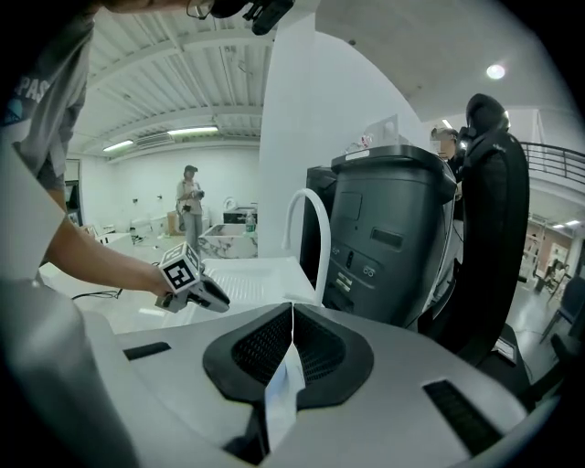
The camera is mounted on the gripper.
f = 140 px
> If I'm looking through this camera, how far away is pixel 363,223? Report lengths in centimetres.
Pixel 363,223 sits about 55.0 cm away.
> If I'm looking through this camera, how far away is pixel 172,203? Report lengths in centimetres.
Pixel 172,203 sits about 318.0 cm away.
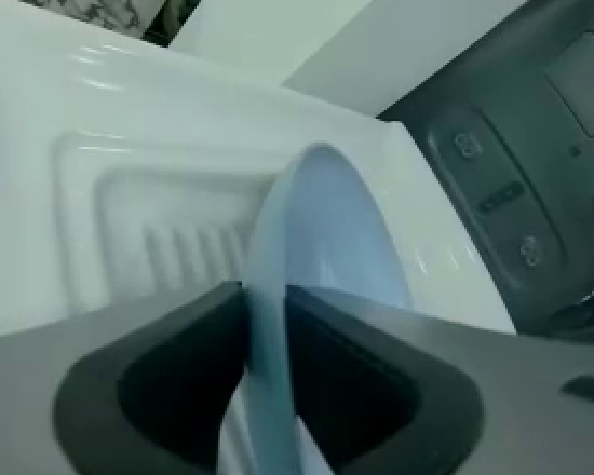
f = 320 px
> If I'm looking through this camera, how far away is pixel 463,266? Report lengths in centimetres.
Pixel 463,266 sits about 38.5 cm away.
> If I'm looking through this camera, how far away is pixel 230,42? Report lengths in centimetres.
Pixel 230,42 sits about 33.7 cm away.
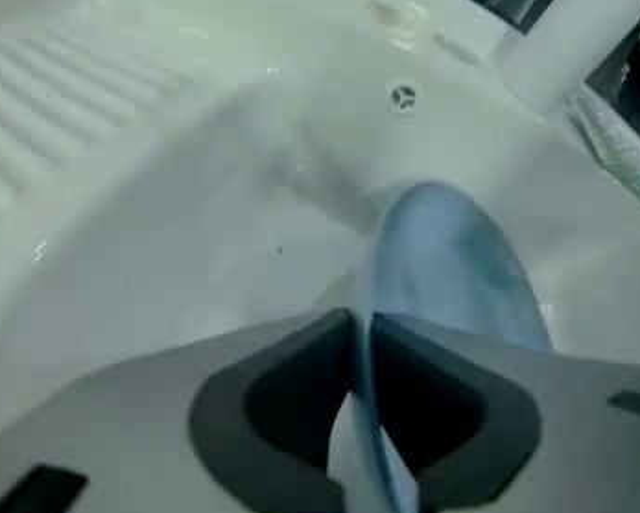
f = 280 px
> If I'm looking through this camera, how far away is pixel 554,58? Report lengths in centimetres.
Pixel 554,58 sits about 11.6 cm away.
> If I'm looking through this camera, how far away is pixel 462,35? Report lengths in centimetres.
Pixel 462,35 sits about 15.6 cm away.
